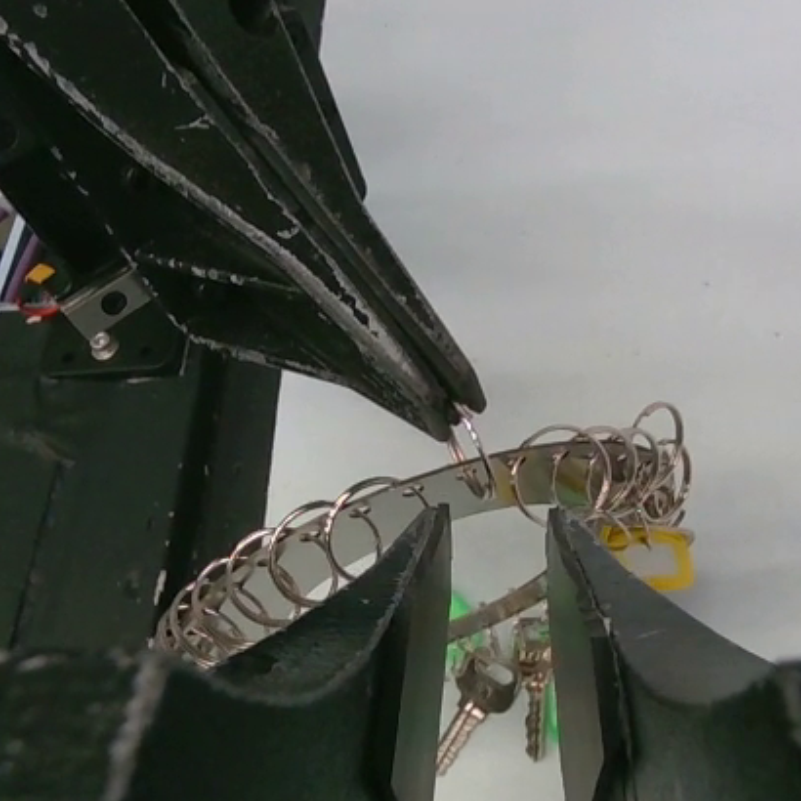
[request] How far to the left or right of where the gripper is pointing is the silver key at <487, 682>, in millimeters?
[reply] left: 5 millimeters
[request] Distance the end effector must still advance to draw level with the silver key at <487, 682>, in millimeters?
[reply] 30 millimeters
